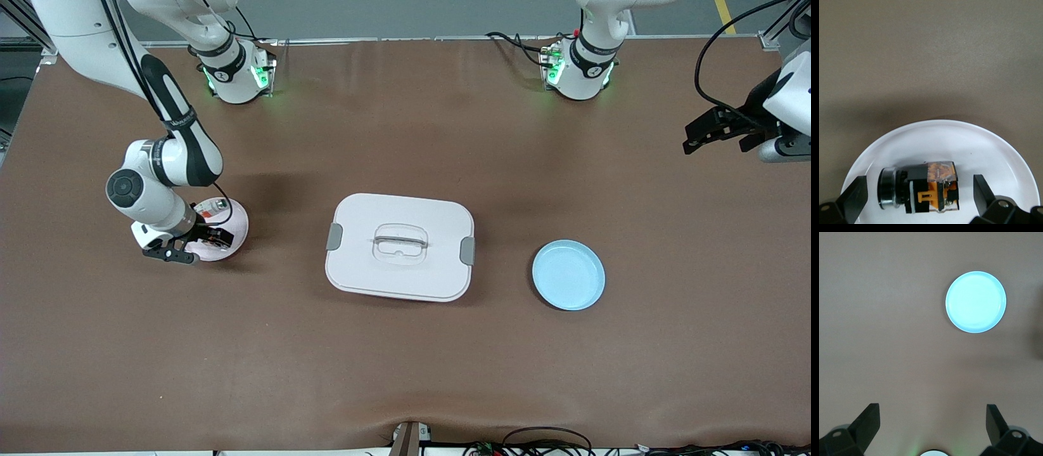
<question>Between the plate at pixel (976, 301) and pixel (891, 272), what's the distance in centimetres?</question>
<answer>Approx. 28.0 centimetres.</answer>
<question>From this vantage point, how far off is the plate at pixel (976, 301) in centimetres?</question>
<answer>Approx. 55.9 centimetres.</answer>
<question>Please identify which of pixel (994, 296) and pixel (886, 441) is nearest the camera.</question>
<answer>Pixel (994, 296).</answer>
<question>What's the distance from my viewpoint to pixel (891, 272) in centimetres?</question>
<answer>Approx. 56.9 centimetres.</answer>
<question>Please tell me the depth of pixel (912, 374) as seen from the camera. (Unit: centimetres)</question>
<answer>Approx. 62.9 centimetres.</answer>
<question>i need the depth for pixel (893, 318)
(Unit: centimetres)</question>
<answer>Approx. 59.7 centimetres.</answer>
<question>In this picture, how far from the camera is pixel (932, 409) in centimetres?</question>
<answer>Approx. 65.0 centimetres.</answer>
<question>Give me the range from the camera to pixel (874, 299). (Unit: centimetres)</question>
<answer>Approx. 59.0 centimetres.</answer>
